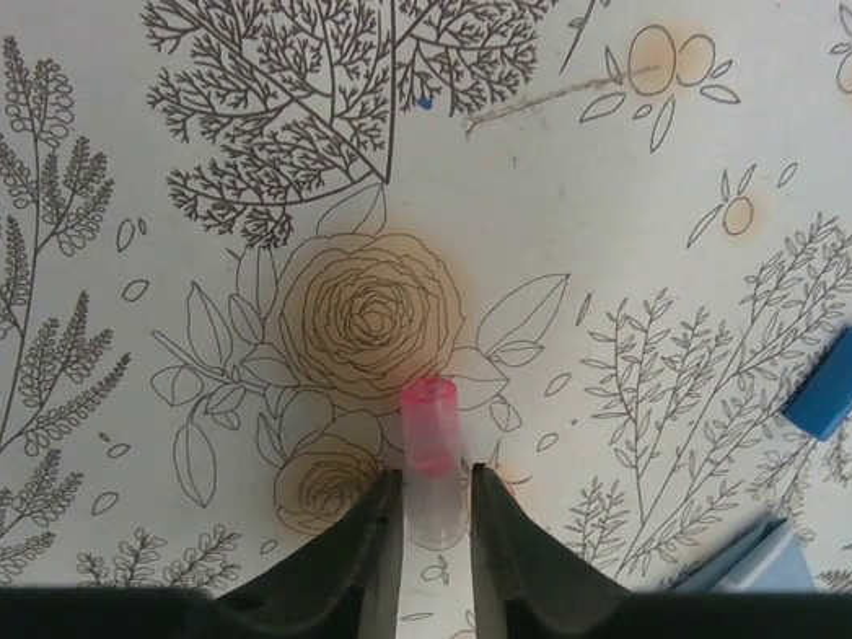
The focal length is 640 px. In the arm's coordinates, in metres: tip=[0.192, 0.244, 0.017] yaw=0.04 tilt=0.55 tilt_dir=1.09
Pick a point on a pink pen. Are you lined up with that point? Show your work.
Pink pen: pixel (432, 488)
Spot straight below the gripper: (434, 477)
Gap right in the image ≈ 0.000 m
Gap up in the image ≈ -0.002 m
Image right, in the arm's axes = (cos(yaw), sin(yaw)) = (cos(0.04), sin(0.04)) = (0.999, 0.040)
Image up, in the arm's axes = (-sin(yaw), cos(yaw)) = (-0.040, 0.999)
Move = gap right × image right + gap up × image up = 0.000 × (0.999, 0.040) + (-0.002) × (-0.040, 0.999) = (0.000, -0.002) m
Goal = tip + move = (0.192, 0.244) + (0.000, -0.002) = (0.192, 0.242) m
Length of the move = √(0.000² + (-0.002)²) = 0.002 m
Lined up (within 0.02 m)? 0.002 < 0.02, so yes
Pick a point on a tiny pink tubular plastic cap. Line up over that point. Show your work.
Tiny pink tubular plastic cap: pixel (429, 398)
Spot straight below the gripper: (434, 477)
Gap right in the image ≈ -0.001 m
Gap up in the image ≈ 0.021 m
Image right, in the arm's axes = (cos(yaw), sin(yaw)) = (cos(0.04), sin(0.04)) = (0.999, 0.040)
Image up, in the arm's axes = (-sin(yaw), cos(yaw)) = (-0.040, 0.999)
Move = gap right × image right + gap up × image up = -0.001 × (0.999, 0.040) + 0.021 × (-0.040, 0.999) = (-0.002, 0.021) m
Goal = tip + move = (0.192, 0.244) + (-0.002, 0.021) = (0.190, 0.265) m
Length of the move = √((-0.002)² + 0.021²) = 0.021 m
Lined up before the move (within 0.02 m)? 0.021 ≥ 0.02, so no
